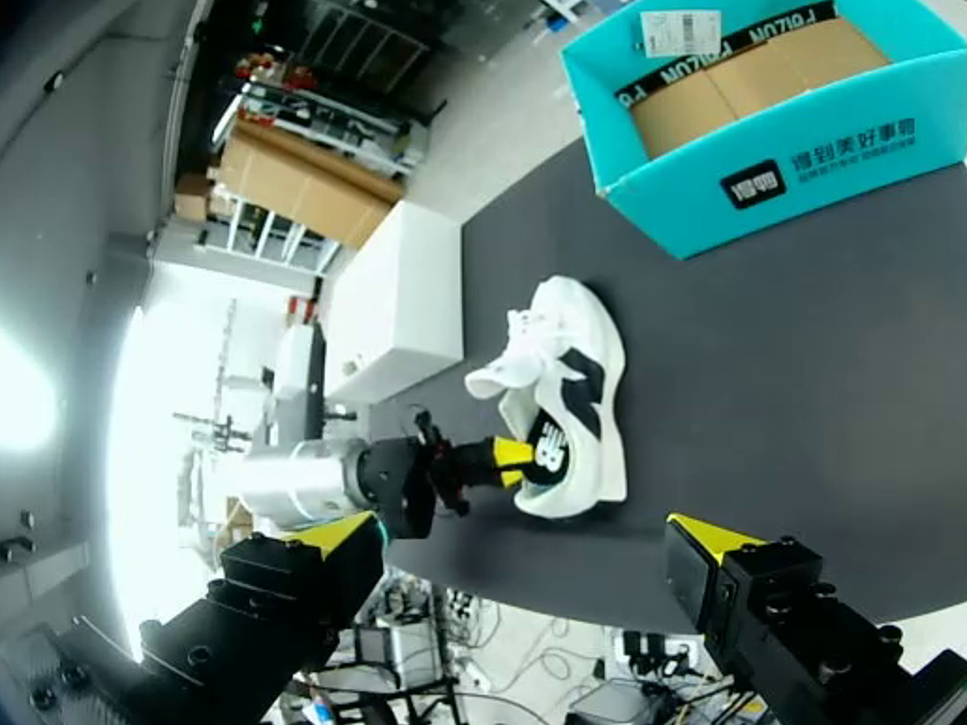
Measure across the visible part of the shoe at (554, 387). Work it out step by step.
Actual size ≈ 23.4 cm
Opposite edges: (522, 312), (602, 500)
Apparent size = √((602 − 522)² + (500 − 312)²) = 204 px
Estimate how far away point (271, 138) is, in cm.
238.6
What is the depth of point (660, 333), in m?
0.426
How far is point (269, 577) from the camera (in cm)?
6.3
